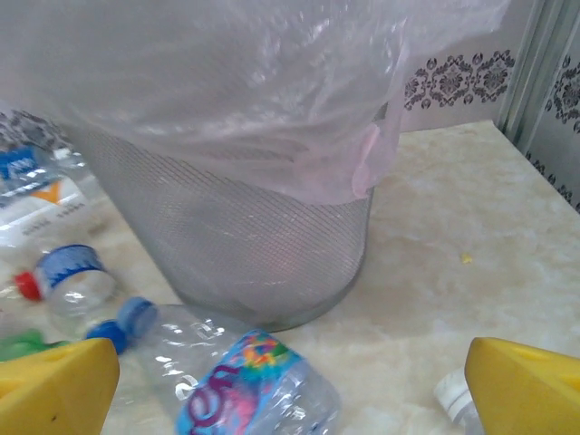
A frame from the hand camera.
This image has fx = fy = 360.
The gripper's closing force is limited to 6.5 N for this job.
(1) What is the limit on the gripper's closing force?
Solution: 6.5 N
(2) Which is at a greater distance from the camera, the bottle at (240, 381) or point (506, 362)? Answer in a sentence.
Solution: Comparing point (506, 362) and the bottle at (240, 381), the more distant object is the bottle at (240, 381).
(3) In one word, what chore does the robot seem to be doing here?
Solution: Cleaning
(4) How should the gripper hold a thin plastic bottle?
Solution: Gently, without crushing it
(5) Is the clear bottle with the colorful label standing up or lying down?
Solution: It is lying on its side.
